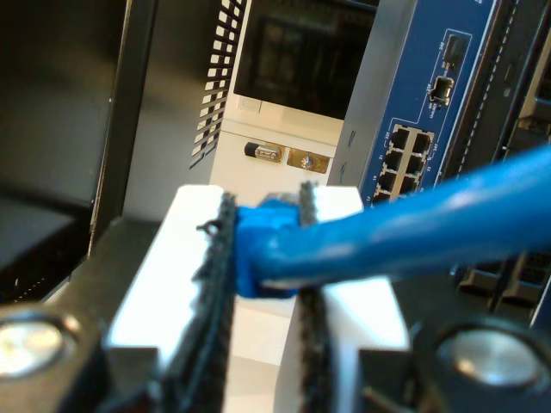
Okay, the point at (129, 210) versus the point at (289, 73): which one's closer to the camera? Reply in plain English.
Between the point at (129, 210) and the point at (289, 73), the one more in the foreground is the point at (129, 210).

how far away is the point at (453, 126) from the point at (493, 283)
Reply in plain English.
The Euclidean distance from the point at (493, 283) to the point at (453, 126) measures 105 millimetres.

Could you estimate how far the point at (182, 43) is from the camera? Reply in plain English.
Measured from the camera, the point at (182, 43) is 408 millimetres away.

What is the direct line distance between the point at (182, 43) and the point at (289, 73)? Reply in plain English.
From the point at (182, 43) to the point at (289, 73) it is 2387 millimetres.

